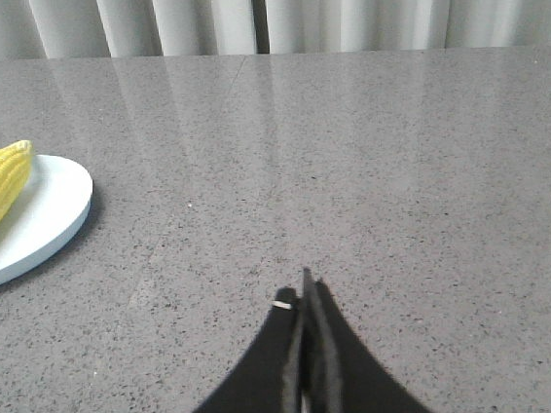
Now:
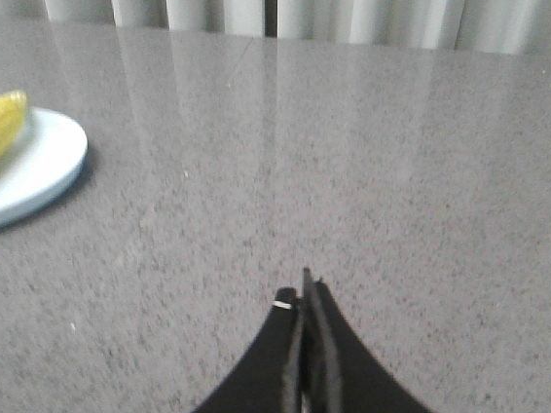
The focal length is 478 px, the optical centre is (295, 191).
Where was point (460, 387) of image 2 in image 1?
[468, 400]
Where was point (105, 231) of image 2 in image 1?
[117, 272]
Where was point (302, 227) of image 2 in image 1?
[305, 250]
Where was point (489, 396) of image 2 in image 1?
[495, 407]
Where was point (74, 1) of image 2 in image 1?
[69, 37]
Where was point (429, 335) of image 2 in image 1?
[435, 350]
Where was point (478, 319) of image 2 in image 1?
[481, 328]
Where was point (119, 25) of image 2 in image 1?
[114, 57]
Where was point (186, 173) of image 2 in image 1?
[190, 205]
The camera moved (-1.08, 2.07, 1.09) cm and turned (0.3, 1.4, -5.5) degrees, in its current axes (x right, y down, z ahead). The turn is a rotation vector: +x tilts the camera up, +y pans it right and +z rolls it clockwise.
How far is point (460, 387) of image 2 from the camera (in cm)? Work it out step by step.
Same point in image 1: (468, 400)
Lens distortion: small
With the camera's turn undone = (468, 400) rotated by (-0.3, -1.4, 5.5) degrees = (435, 416)
Shift in y = 416 - 387 = 29 px
Pixels from centre = 416 - 191 = 225 px
Depth = (focal length × move down - pixels from centre × move ahead) / shift = (478 × 2.07 - 225 × 1.09) / 29 = (989.46 - 245.25) / 29 = 744.21 / 29 = 25.7 cm
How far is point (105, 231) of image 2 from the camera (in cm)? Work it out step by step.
Same point in image 1: (117, 272)
Lens distortion: small
With the camera's turn undone = (117, 272) rotated by (-0.3, -1.4, 5.5) degrees = (96, 257)
Shift in y = 257 - 231 = 26 px
Pixels from centre = 257 - 191 = 66 px
Depth = (focal length × move down - pixels from centre × move ahead) / shift = (478 × 2.07 - 66 × 1.09) / 26 = (989.46 - 71.94) / 26 = 917.52 / 26 = 35.3 cm
